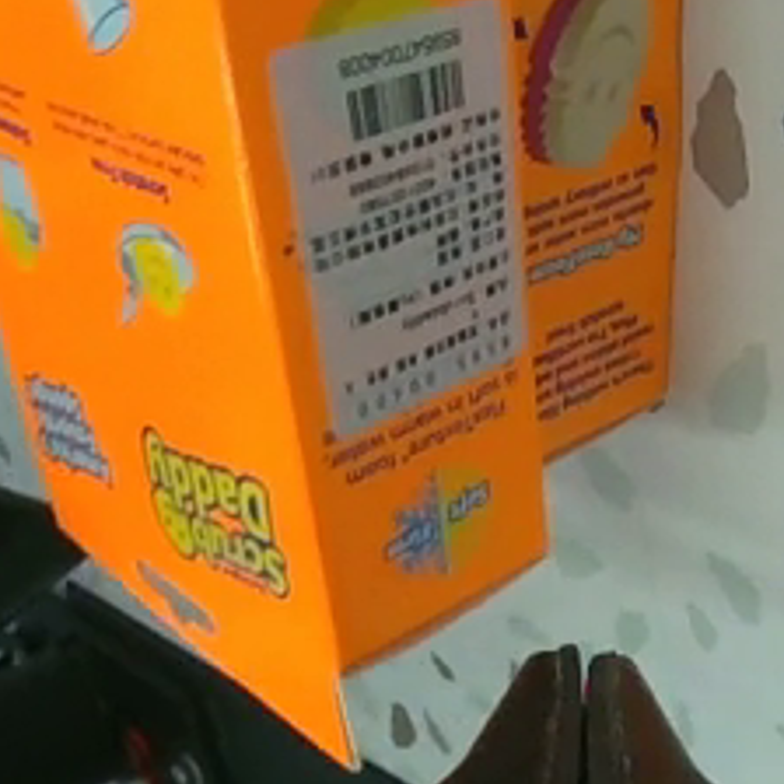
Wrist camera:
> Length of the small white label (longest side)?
Roughly 48 millimeters
